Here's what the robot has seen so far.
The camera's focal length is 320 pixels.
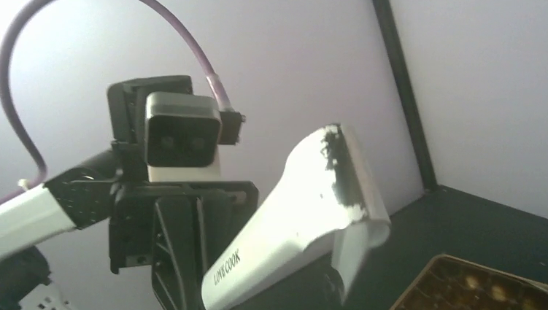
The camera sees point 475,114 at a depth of 68.0 centimetres.
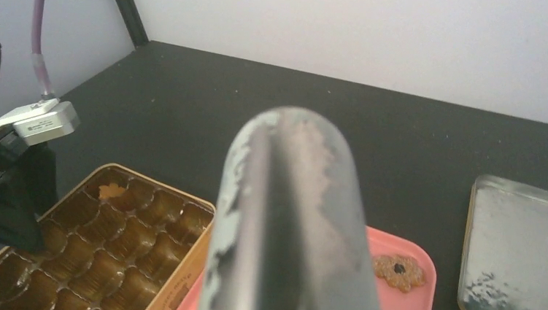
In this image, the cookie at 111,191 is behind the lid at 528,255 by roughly 6.4 centimetres.
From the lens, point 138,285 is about 31.8 centimetres away.
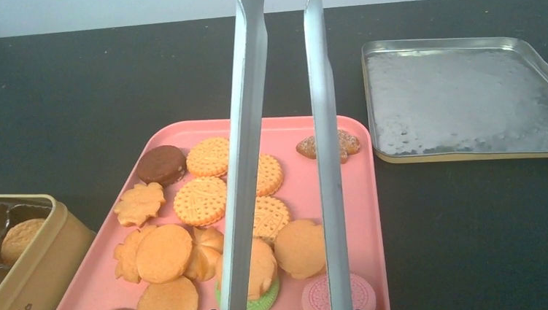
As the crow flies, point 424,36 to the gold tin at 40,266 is 46.3 centimetres.
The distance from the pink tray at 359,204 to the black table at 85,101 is 38.0 centimetres.
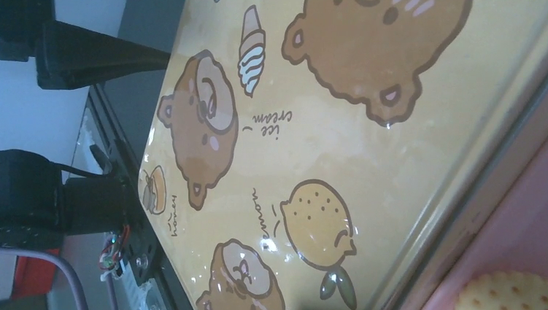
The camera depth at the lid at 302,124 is 11.0 centimetres.
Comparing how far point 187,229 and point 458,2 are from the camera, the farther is point 187,229.
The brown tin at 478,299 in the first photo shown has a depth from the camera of 46.2 centimetres.
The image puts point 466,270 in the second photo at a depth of 32.1 centimetres.
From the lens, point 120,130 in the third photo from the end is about 53.7 centimetres away.
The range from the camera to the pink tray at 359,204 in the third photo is 24.6 centimetres.
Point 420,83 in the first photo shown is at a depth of 79.3 centimetres.
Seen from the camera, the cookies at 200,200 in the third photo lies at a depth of 26.1 centimetres.
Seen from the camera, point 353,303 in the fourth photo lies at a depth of 9.4 centimetres.
